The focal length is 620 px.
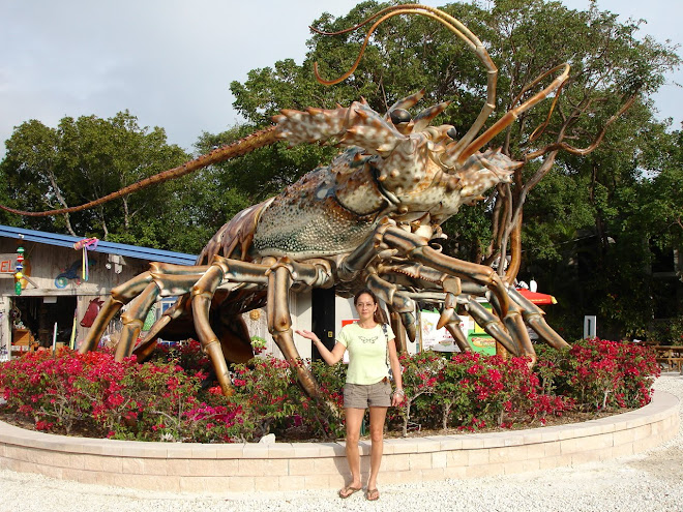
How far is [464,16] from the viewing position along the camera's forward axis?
65.1ft

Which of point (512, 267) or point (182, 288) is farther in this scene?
point (512, 267)

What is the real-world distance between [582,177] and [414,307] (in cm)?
2226

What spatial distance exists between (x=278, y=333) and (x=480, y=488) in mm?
2263

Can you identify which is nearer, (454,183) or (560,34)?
(454,183)

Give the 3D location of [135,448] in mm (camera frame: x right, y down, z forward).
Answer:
(-1618, 1509, 4844)

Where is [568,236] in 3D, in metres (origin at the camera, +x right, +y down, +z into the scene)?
(9.51, -0.82, 25.88)

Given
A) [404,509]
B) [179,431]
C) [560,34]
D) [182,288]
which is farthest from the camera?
[560,34]

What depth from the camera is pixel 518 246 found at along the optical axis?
541 inches

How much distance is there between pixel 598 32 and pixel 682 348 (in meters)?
9.70

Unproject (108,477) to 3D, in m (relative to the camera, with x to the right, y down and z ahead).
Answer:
(-1.86, 1.76, 4.91)

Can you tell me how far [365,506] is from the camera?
432 cm

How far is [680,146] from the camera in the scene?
22328 mm

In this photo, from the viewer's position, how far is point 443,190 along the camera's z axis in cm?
645

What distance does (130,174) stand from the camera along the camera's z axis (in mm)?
27016

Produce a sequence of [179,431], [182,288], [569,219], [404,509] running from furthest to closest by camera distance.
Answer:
[569,219], [182,288], [179,431], [404,509]

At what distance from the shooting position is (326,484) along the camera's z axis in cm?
472

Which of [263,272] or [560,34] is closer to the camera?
[263,272]

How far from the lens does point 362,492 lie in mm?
4598

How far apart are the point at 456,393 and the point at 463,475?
990mm

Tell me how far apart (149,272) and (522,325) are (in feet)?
12.8

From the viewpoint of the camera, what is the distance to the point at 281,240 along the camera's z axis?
6.98 metres

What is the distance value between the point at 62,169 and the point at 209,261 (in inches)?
874
